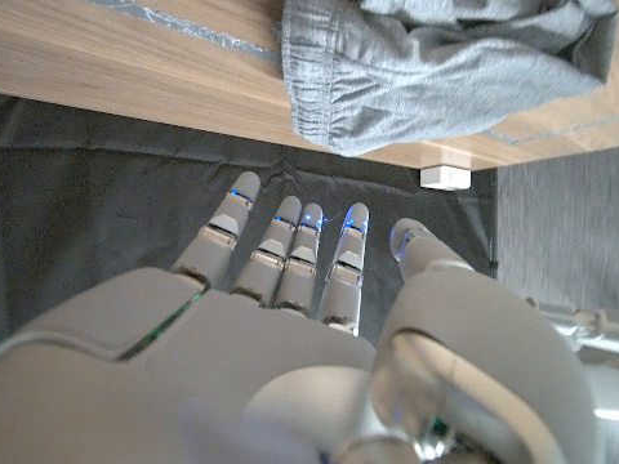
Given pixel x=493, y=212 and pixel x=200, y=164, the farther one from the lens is pixel x=493, y=212.
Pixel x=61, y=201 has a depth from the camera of 0.408 metres.
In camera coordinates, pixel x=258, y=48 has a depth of 0.274 metres.
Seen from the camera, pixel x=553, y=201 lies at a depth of 1.529 metres.
